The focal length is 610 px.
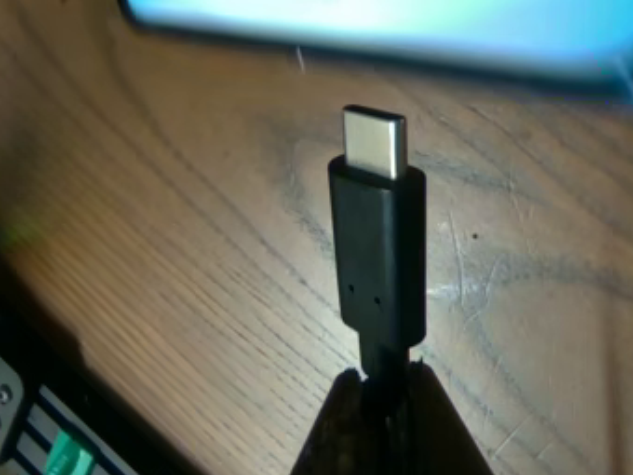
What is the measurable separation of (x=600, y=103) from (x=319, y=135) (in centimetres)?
10.5

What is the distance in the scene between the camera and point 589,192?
7.83 inches

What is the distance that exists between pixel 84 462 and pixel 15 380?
53 millimetres

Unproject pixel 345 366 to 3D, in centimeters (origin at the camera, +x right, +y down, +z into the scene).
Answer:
(1.3, 5.3, 25.5)

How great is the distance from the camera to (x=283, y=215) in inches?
10.01

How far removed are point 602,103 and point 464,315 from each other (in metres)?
0.091

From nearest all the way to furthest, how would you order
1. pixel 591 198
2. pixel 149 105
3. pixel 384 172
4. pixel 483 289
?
pixel 384 172 < pixel 591 198 < pixel 483 289 < pixel 149 105

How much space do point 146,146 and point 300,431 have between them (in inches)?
5.71

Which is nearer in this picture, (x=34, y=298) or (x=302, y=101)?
(x=302, y=101)

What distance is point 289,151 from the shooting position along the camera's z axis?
24.8 cm

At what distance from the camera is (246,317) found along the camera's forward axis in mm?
274

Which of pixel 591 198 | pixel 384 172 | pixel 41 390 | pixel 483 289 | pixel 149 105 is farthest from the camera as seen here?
pixel 41 390

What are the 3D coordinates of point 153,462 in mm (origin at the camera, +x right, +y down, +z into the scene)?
(-78, 109, 307)

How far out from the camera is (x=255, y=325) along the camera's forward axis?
0.272m

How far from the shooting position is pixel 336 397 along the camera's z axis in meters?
0.085

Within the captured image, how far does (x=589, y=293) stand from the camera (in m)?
0.206

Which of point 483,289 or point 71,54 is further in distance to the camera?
point 71,54

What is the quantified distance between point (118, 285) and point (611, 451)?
228 mm

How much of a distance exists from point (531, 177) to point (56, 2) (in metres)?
0.235

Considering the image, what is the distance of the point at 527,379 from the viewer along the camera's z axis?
0.222 metres

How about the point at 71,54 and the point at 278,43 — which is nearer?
the point at 278,43

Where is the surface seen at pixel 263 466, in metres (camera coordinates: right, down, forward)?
(-0.023, 0.104, 0.285)

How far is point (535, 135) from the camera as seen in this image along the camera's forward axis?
0.666 ft
